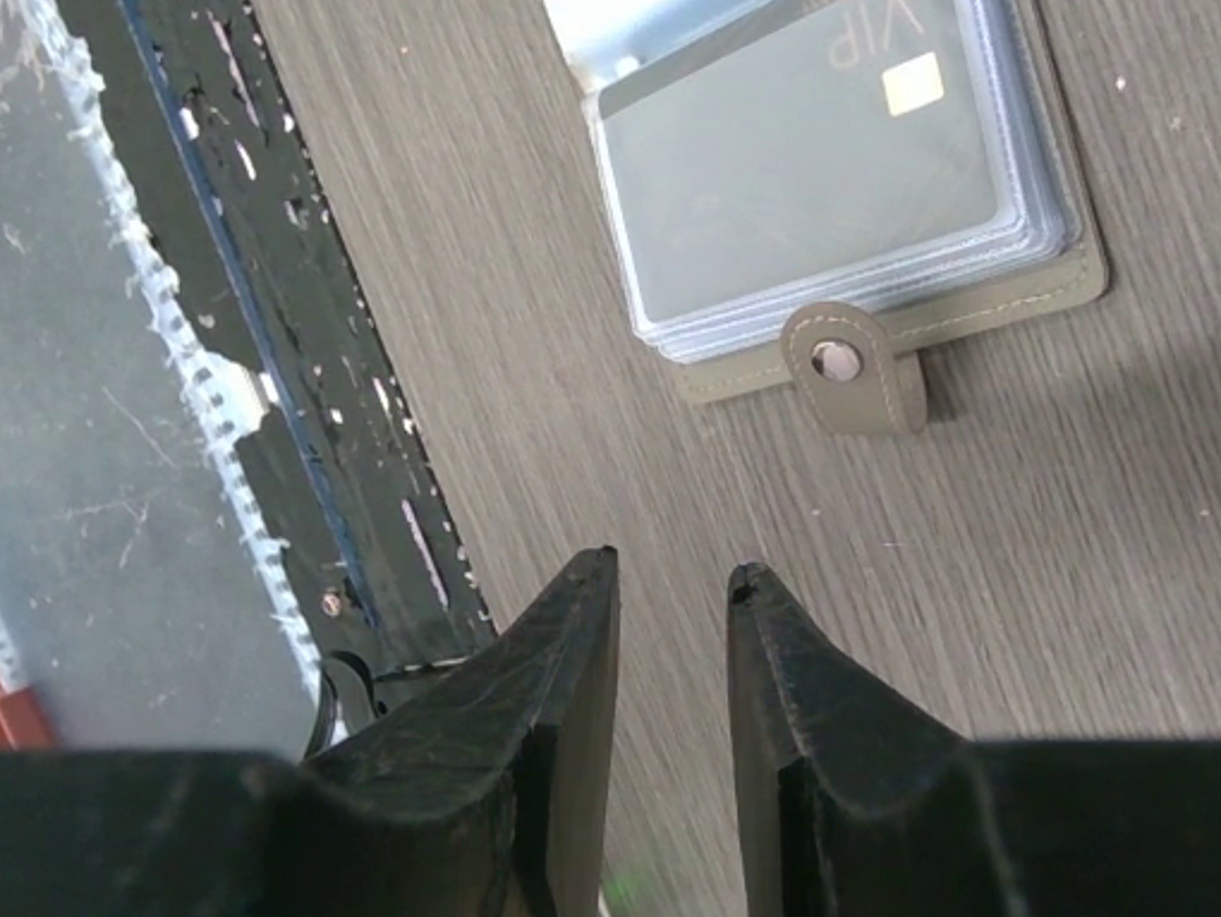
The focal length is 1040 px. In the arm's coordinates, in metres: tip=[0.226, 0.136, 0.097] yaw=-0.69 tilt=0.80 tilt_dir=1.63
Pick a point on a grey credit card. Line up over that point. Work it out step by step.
Grey credit card: pixel (796, 140)
Where the gripper would land: (912, 434)
Offset right in the image ≈ -0.024 m
Offset up in the image ≈ 0.059 m
Image right, in the arm's axes = (cos(yaw), sin(yaw)) = (cos(-0.69), sin(-0.69)) = (0.771, -0.637)
Image up, in the arm's axes = (-sin(yaw), cos(yaw)) = (0.637, 0.771)
Move = offset right * image right + offset up * image up = -0.024 * (0.771, -0.637) + 0.059 * (0.637, 0.771) = (0.019, 0.061) m
Target = tip + move = (0.226, 0.136) + (0.019, 0.061) = (0.245, 0.197) m
Distance to move = sqrt(0.019^2 + 0.061^2) = 0.064 m
Lined up already (within 0.02 m)? 0.064 >= 0.02, so no
